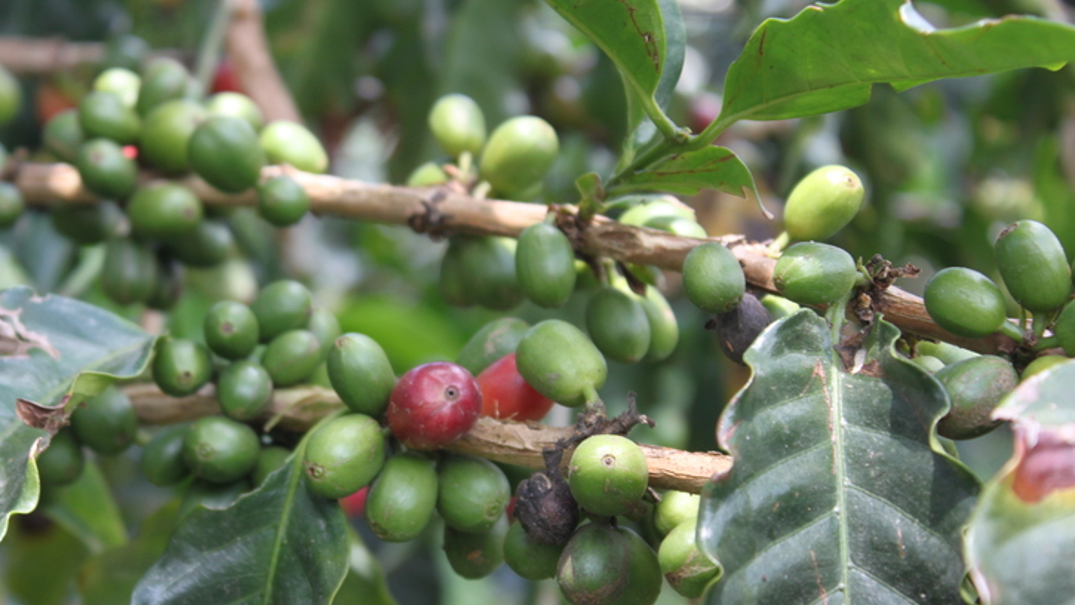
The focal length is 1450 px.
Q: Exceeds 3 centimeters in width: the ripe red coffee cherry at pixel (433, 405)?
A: No
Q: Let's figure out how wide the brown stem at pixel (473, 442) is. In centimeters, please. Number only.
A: 0.7
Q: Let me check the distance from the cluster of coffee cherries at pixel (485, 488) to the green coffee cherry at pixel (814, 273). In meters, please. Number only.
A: 0.065
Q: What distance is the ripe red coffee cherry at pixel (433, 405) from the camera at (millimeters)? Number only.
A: 241
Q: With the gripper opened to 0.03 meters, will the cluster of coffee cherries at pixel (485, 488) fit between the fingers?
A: No
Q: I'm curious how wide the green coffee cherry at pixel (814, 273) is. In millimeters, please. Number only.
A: 13
